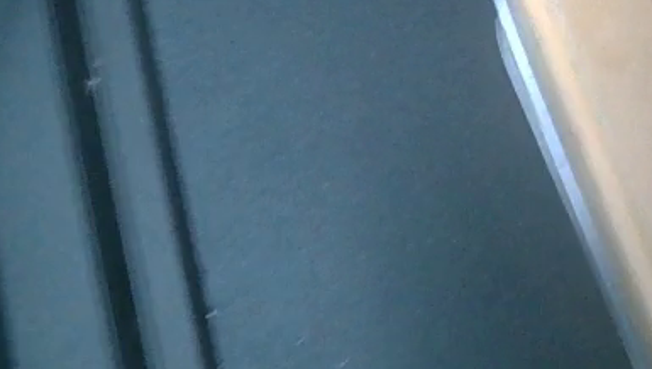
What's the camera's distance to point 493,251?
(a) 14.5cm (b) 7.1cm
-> a
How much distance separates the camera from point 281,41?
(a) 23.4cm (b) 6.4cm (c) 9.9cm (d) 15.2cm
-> d
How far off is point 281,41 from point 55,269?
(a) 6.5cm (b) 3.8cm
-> a
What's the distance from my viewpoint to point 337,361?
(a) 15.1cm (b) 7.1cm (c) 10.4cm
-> a
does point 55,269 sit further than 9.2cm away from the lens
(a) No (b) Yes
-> b
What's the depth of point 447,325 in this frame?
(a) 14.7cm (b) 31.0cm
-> a
